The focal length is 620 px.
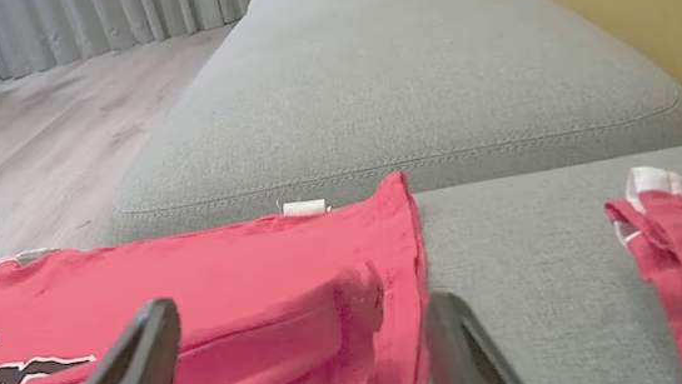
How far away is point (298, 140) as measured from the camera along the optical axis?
1.851 feet

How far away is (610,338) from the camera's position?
0.719ft

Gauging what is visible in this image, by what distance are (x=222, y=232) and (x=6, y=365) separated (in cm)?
14.5

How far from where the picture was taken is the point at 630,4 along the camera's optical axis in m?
0.722

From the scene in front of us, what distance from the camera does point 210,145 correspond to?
23.30 inches

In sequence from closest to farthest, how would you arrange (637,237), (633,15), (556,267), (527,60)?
(637,237) → (556,267) → (527,60) → (633,15)

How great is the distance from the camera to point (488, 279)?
26.6 cm

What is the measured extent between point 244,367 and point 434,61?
496mm

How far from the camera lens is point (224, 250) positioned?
0.344 m

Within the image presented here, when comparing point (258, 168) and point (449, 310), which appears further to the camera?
point (258, 168)

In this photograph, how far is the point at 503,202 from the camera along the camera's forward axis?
13.69 inches

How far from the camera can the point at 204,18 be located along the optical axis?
3589 mm

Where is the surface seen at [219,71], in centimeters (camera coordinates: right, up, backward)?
(-16.4, 16.1, -84.5)

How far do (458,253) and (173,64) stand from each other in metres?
2.787

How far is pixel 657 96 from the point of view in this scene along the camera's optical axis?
1.755 feet

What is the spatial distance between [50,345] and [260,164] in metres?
0.299

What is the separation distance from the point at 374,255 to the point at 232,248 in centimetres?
9.2

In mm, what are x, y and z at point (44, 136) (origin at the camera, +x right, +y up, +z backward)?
(-1080, 203, -2208)

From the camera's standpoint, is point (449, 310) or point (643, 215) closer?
point (449, 310)

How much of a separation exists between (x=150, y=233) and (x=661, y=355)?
43.5 centimetres

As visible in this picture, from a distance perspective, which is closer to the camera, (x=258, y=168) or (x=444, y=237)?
(x=444, y=237)

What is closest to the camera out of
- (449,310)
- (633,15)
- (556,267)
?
(449,310)

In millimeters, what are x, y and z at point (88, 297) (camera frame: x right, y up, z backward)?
(-137, -57, -322)
